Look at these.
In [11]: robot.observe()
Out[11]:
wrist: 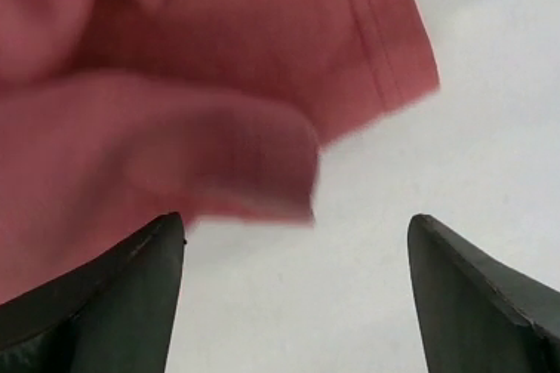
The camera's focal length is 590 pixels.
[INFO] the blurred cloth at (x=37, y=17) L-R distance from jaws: 6.1cm left.
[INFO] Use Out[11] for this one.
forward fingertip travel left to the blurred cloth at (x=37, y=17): 3.2cm.
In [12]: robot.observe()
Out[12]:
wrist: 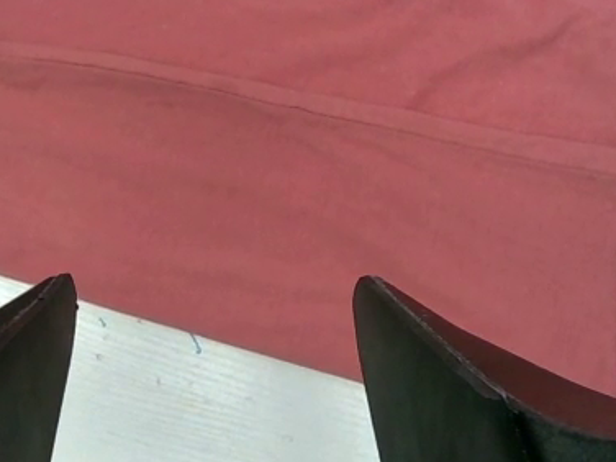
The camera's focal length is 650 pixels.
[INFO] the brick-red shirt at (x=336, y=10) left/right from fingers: 6.0cm right.
